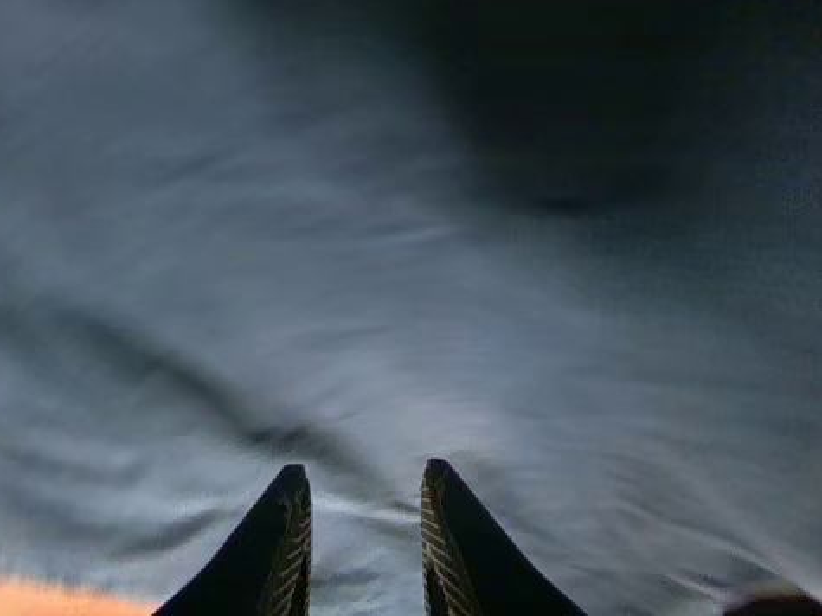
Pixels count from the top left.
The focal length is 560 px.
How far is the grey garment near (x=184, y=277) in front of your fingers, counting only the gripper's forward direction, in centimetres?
around 6.7 cm
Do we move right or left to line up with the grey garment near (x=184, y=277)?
left
